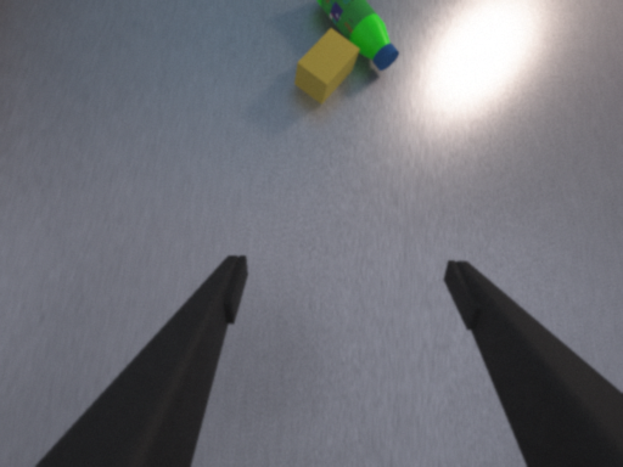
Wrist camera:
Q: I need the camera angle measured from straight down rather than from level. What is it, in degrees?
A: 17 degrees
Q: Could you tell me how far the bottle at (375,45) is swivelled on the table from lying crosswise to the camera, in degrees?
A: 55 degrees
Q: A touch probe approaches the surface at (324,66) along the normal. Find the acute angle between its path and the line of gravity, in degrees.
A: 0 degrees
